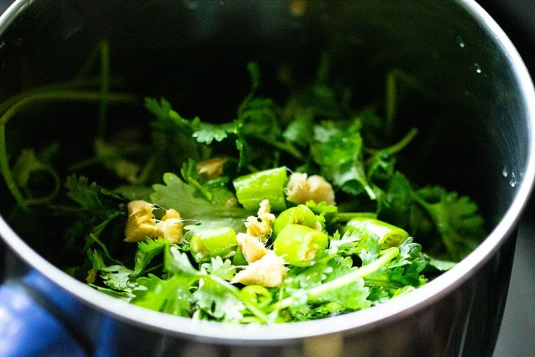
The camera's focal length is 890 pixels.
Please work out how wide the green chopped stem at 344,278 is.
0.2 centimeters
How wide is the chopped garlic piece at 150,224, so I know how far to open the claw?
0.8 centimeters
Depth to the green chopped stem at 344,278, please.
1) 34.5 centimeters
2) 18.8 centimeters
2
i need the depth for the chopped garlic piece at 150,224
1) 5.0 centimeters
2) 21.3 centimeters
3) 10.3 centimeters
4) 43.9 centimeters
2
